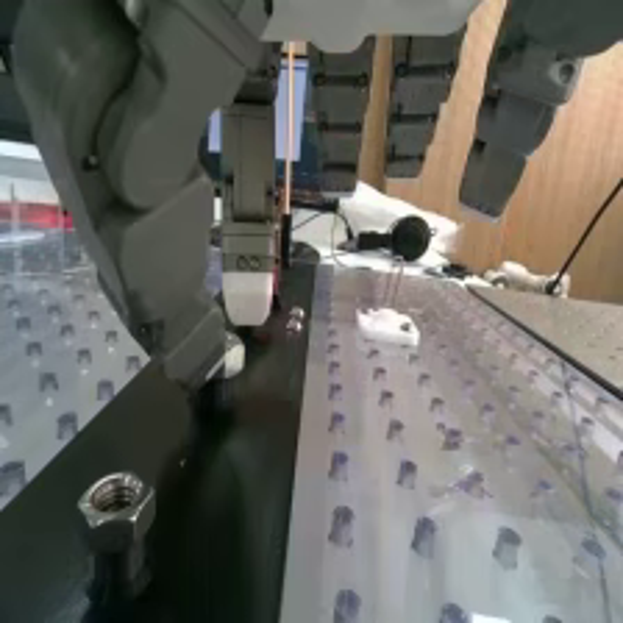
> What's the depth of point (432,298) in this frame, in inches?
14.6 in.
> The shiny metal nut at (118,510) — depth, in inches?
3.0 in.
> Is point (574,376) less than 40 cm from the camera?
Yes.
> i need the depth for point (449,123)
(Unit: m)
2.379 m.
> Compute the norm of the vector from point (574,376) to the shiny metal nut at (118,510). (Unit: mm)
249 mm.
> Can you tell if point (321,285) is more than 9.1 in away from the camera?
Yes.
